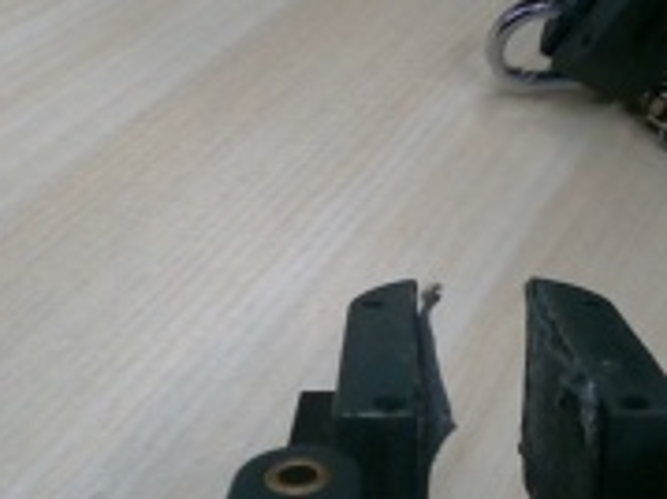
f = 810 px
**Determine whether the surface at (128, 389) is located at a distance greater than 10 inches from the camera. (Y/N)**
N

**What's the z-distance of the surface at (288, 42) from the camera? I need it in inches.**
7.7 inches

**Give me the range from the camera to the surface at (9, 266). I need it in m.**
0.147 meters

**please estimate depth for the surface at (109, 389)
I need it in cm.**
13.5 centimeters

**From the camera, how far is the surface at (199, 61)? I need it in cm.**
18.7 centimeters

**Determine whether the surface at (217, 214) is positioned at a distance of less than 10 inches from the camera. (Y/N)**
Y

